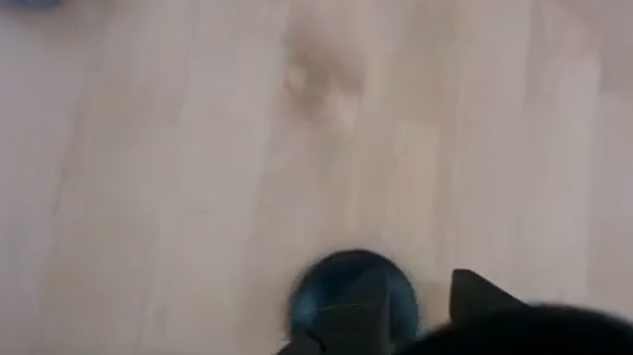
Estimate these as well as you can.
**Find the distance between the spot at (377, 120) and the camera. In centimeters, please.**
Looks like 27.8 cm.

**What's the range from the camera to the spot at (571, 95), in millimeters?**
The depth is 291 mm.

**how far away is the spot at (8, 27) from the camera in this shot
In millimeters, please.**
About 271 mm.

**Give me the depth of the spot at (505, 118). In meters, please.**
Roughly 0.285 m.

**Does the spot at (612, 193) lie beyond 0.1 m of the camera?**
Yes

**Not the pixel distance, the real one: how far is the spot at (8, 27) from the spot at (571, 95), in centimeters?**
The distance is about 30.8 cm.

